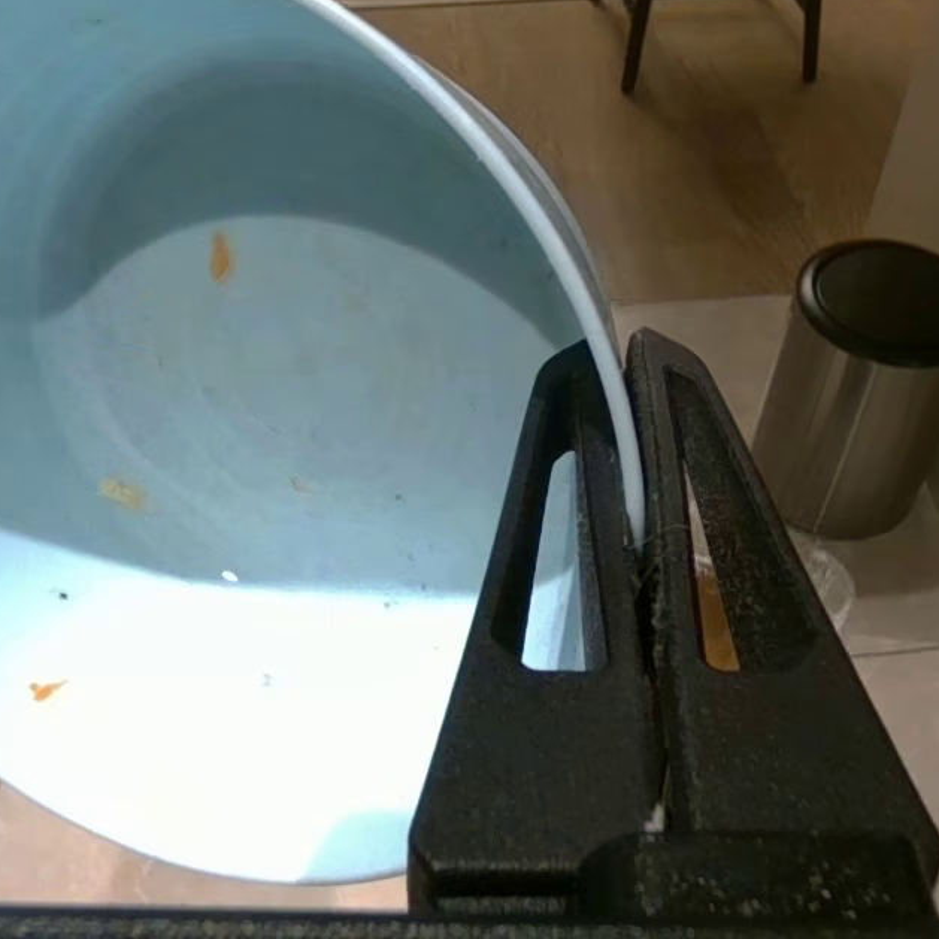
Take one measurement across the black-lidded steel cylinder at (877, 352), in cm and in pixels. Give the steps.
Physical size ≈ 36.0 cm
Endpoints: (823, 535), (910, 245)
Apparent size = √((910 − 823)² + (535 − 245)²) = 303 px
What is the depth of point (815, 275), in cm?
107.5
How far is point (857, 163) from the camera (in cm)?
180.7
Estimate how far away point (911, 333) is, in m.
1.012
